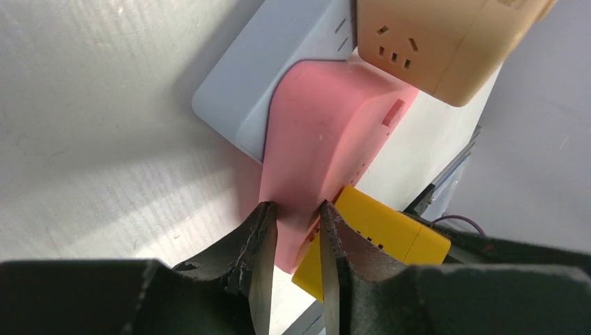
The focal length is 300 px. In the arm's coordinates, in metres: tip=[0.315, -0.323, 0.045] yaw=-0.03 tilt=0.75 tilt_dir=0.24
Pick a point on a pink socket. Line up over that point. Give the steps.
Pink socket: pixel (327, 133)
Where the gripper would land: (261, 178)
Error right in the image ≈ 0.000 m
Error up in the image ≈ 0.051 m
Image right, in the arm's axes = (cos(yaw), sin(yaw)) = (cos(-0.03), sin(-0.03)) = (1.000, -0.030)
Image up, in the arm's axes = (-sin(yaw), cos(yaw)) = (0.030, 1.000)
Move = error right × image right + error up × image up = 0.000 × (1.000, -0.030) + 0.051 × (0.030, 1.000) = (0.002, 0.051) m
Goal = tip + move = (0.315, -0.323) + (0.002, 0.051) = (0.317, -0.272) m
Length of the move = √(0.002² + 0.051²) = 0.051 m
Lined up to begin with (within 0.02 m)? 0.051 ≥ 0.02, so no
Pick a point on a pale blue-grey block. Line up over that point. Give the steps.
Pale blue-grey block: pixel (265, 77)
Where the gripper would land: (261, 178)
Error right in the image ≈ -0.007 m
Error up in the image ≈ 0.066 m
Image right, in the arm's axes = (cos(yaw), sin(yaw)) = (cos(-0.03), sin(-0.03)) = (1.000, -0.030)
Image up, in the arm's axes = (-sin(yaw), cos(yaw)) = (0.030, 1.000)
Move = error right × image right + error up × image up = -0.007 × (1.000, -0.030) + 0.066 × (0.030, 1.000) = (-0.005, 0.066) m
Goal = tip + move = (0.315, -0.323) + (-0.005, 0.066) = (0.310, -0.257) m
Length of the move = √((-0.005)² + 0.066²) = 0.066 m
Lined up to begin with (within 0.02 m)? 0.066 ≥ 0.02, so no
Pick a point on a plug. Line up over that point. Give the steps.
Plug: pixel (377, 234)
Where the gripper would land: (261, 178)
Error right in the image ≈ 0.023 m
Error up in the image ≈ -0.009 m
Image right, in the arm's axes = (cos(yaw), sin(yaw)) = (cos(-0.03), sin(-0.03)) = (1.000, -0.030)
Image up, in the arm's axes = (-sin(yaw), cos(yaw)) = (0.030, 1.000)
Move = error right × image right + error up × image up = 0.023 × (1.000, -0.030) + (-0.009) × (0.030, 1.000) = (0.023, -0.010) m
Goal = tip + move = (0.315, -0.323) + (0.023, -0.010) = (0.338, -0.333) m
Length of the move = √(0.023² + (-0.010)²) = 0.025 m
Lined up to begin with (within 0.02 m)? 0.025 ≥ 0.02, so no
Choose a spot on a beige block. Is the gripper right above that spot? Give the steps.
Beige block: pixel (440, 42)
Where the gripper would land: (261, 178)
Error right in the image ≈ 0.042 m
Error up in the image ≈ 0.076 m
Image right, in the arm's axes = (cos(yaw), sin(yaw)) = (cos(-0.03), sin(-0.03)) = (1.000, -0.030)
Image up, in the arm's axes = (-sin(yaw), cos(yaw)) = (0.030, 1.000)
Move = error right × image right + error up × image up = 0.042 × (1.000, -0.030) + 0.076 × (0.030, 1.000) = (0.044, 0.075) m
Goal = tip + move = (0.315, -0.323) + (0.044, 0.075) = (0.359, -0.248) m
Length of the move = √(0.044² + 0.075²) = 0.087 m
Lined up (within 0.02 m)? 0.087 ≥ 0.02, so no
